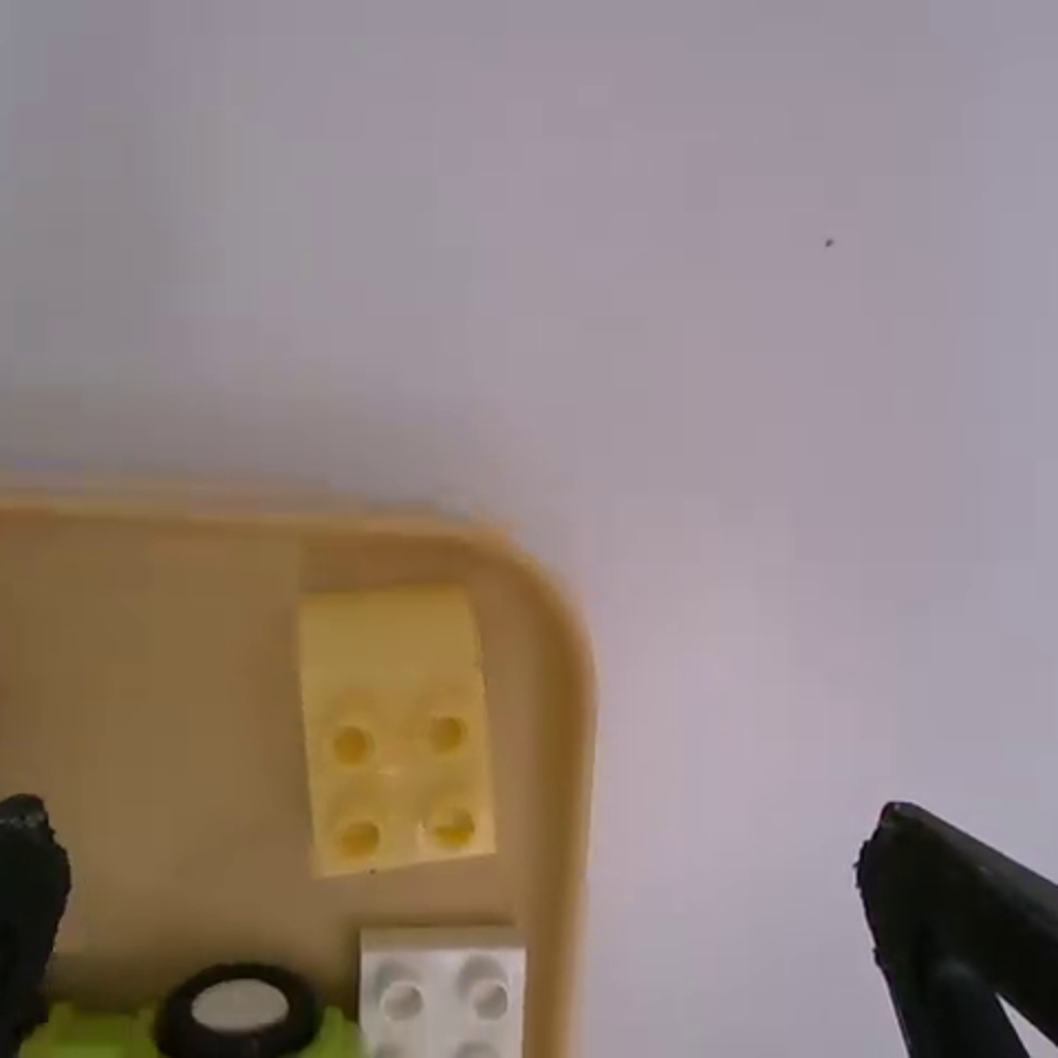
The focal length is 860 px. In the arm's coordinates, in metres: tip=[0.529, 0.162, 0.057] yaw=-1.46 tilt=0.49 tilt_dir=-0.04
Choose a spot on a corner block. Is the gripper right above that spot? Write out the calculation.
Corner block: at (397, 739)
Spot straight below the gripper: (432, 740)
Offset right in the picture ≈ -0.006 m
Offset up in the picture ≈ 0.000 m
Picture right, in the arm's axes = (cos(yaw), sin(yaw)) = (cos(-1.46), sin(-1.46)) = (0.111, -0.994)
Picture up, in the arm's axes = (-sin(yaw), cos(yaw)) = (0.994, 0.111)
Move = offset right × picture right + offset up × picture up = -0.006 × (0.111, -0.994) + 0.000 × (0.994, 0.111) = (-0.001, 0.006) m
Goal = tip + move = (0.529, 0.162) + (-0.001, 0.006) = (0.528, 0.168) m
Length of the move = √((-0.001)² + 0.006²) = 0.006 m
Lined up (within 0.02 m)? 0.006 < 0.02, so yes
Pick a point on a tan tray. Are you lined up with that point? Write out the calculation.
Tan tray: at (563, 706)
Spot straight below the gripper: (432, 740)
Offset right in the picture ≈ 0.027 m
Offset up in the picture ≈ 0.002 m
Picture right, in the arm's axes = (cos(yaw), sin(yaw)) = (cos(-1.46), sin(-1.46)) = (0.111, -0.994)
Picture up, in the arm's axes = (-sin(yaw), cos(yaw)) = (0.994, 0.111)
Move = offset right × picture right + offset up × picture up = 0.027 × (0.111, -0.994) + 0.002 × (0.994, 0.111) = (0.005, -0.027) m
Goal = tip + move = (0.529, 0.162) + (0.005, -0.027) = (0.534, 0.135) m
Length of the move = √(0.005² + (-0.027)²) = 0.027 m
Lined up (within 0.02 m)? 0.027 ≥ 0.02, so no
